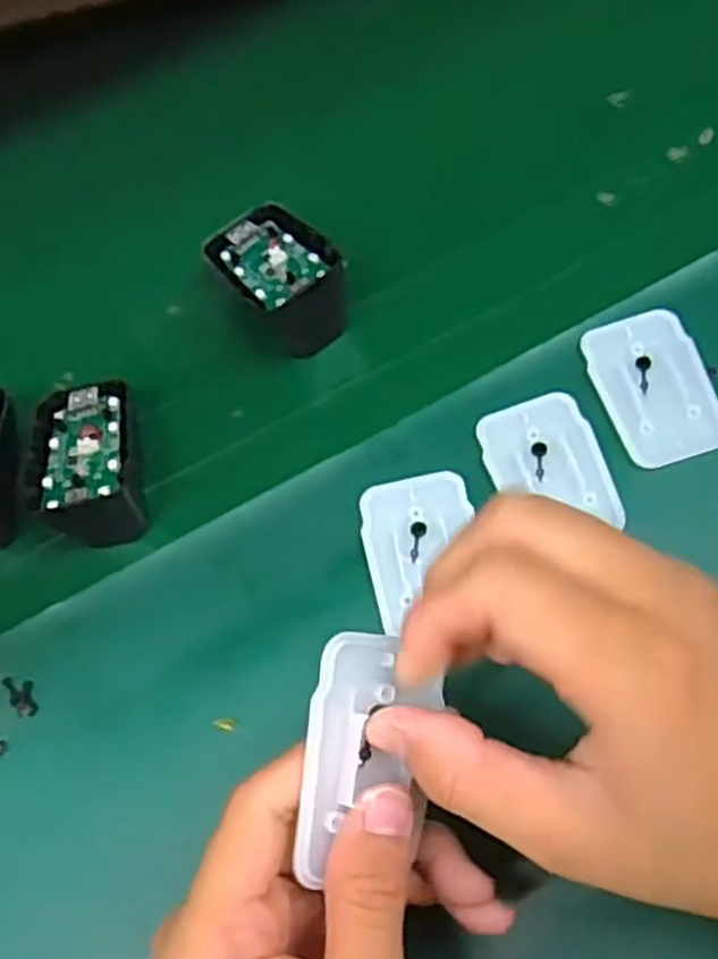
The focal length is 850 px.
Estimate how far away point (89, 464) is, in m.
0.346
